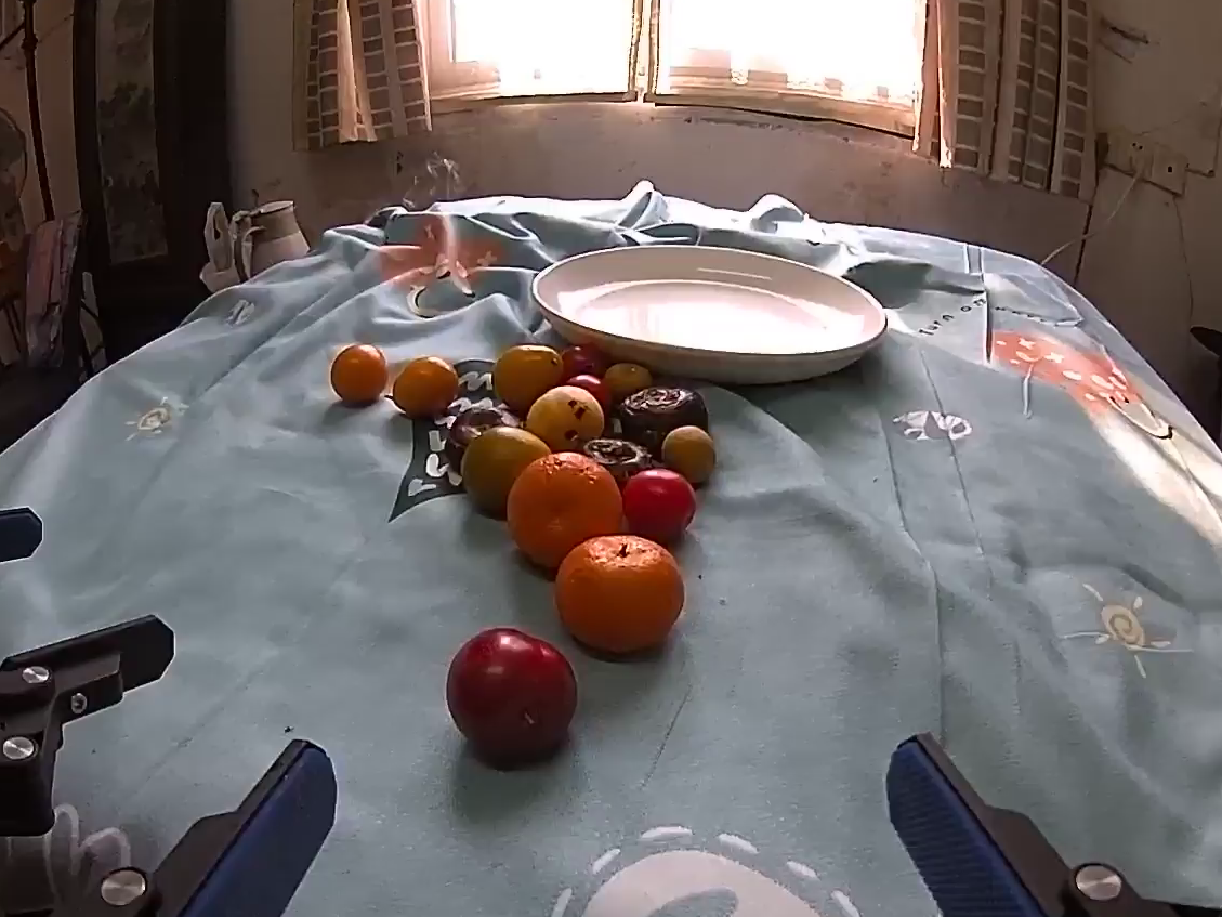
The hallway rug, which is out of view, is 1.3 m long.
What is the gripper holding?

The gripper isn't holding anything.

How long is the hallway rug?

The hallway rug is 1.3 m long.

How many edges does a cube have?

Twelve edges

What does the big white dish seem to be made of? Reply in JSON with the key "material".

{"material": "ceramic"}

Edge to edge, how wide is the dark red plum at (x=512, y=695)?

1.5 inches

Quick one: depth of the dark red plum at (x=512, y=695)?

7.3 inches

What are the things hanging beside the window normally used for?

Curtains are used to block light and give privacy.

